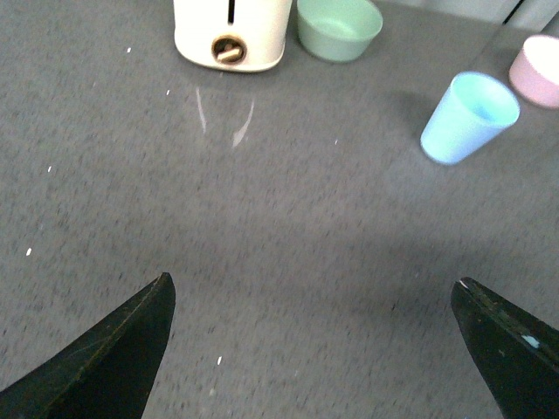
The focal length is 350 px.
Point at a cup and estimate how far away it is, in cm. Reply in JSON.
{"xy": [478, 106], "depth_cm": 39.5}
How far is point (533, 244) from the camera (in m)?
0.38
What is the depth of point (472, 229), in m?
0.38
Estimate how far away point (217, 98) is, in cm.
40.3
